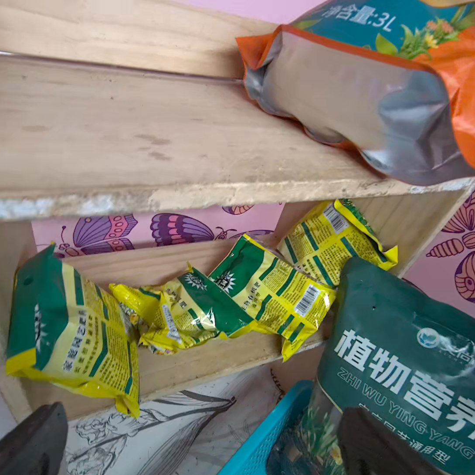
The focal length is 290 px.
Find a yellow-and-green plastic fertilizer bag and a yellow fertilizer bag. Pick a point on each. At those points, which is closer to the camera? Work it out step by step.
Yellow-and-green plastic fertilizer bag: at (287, 302), depth ~ 35.3 cm
Yellow fertilizer bag: at (72, 344), depth ~ 21.1 cm
Compare the depths: 21.1 < 35.3
Closer to the camera: yellow fertilizer bag
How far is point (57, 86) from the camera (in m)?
0.211
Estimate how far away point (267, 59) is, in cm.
24.6
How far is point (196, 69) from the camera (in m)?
0.290
